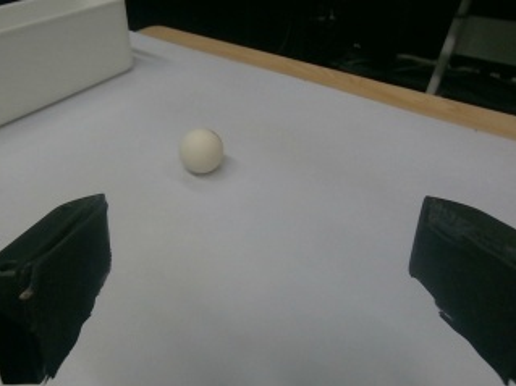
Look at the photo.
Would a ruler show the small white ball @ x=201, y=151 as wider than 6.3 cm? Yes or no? No.
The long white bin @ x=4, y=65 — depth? 36.3 cm.
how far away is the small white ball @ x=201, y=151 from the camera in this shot 29.9 cm.
